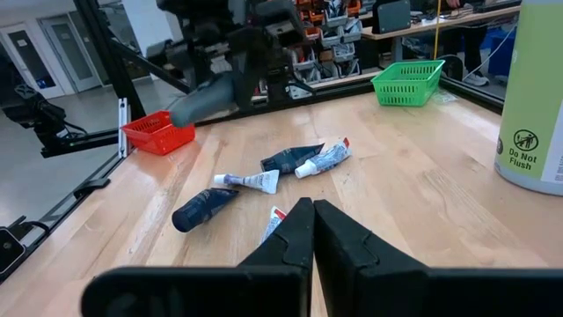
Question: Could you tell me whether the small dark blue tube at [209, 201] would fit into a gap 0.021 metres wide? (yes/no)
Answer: No.

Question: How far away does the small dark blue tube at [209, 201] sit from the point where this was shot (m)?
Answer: 0.364 metres.

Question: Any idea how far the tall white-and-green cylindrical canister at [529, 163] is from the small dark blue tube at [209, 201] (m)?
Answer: 0.361 metres.

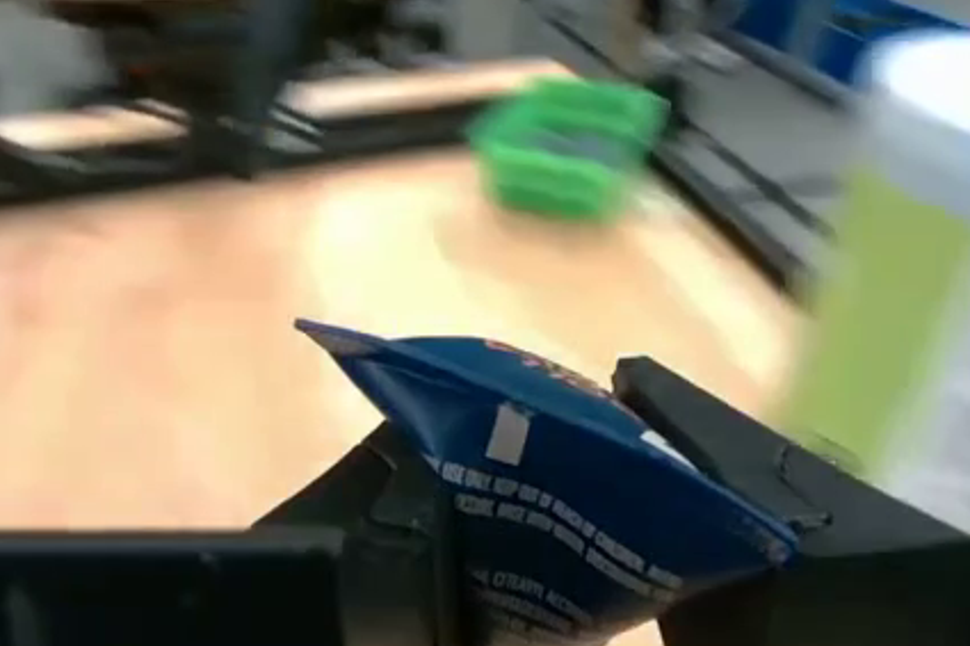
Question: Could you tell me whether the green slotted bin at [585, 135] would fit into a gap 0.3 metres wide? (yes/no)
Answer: Yes.

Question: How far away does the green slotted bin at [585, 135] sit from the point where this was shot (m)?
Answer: 0.653 metres.

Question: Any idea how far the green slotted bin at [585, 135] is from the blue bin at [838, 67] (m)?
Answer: 2.700 metres.

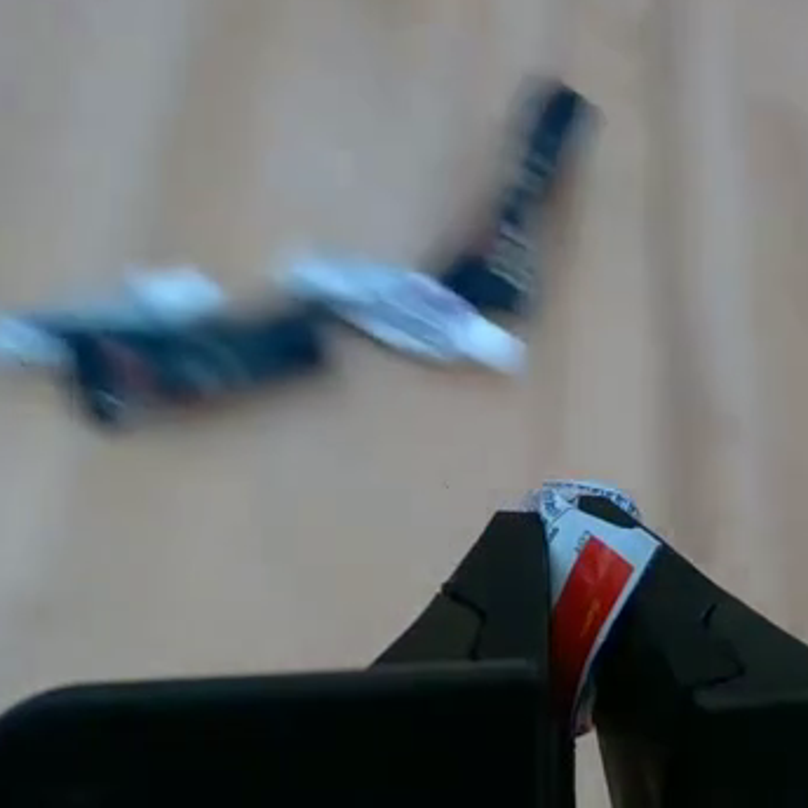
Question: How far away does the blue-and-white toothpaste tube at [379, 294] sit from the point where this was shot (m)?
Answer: 0.316 metres.

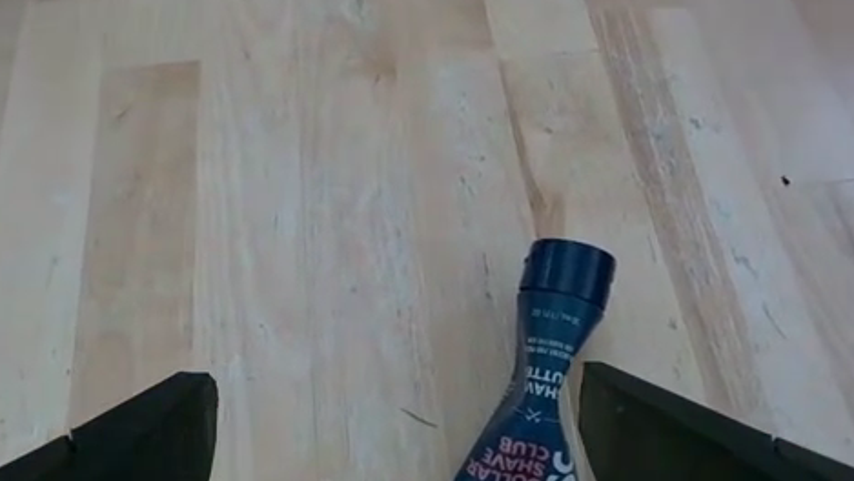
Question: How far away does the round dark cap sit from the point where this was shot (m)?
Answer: 0.193 metres.

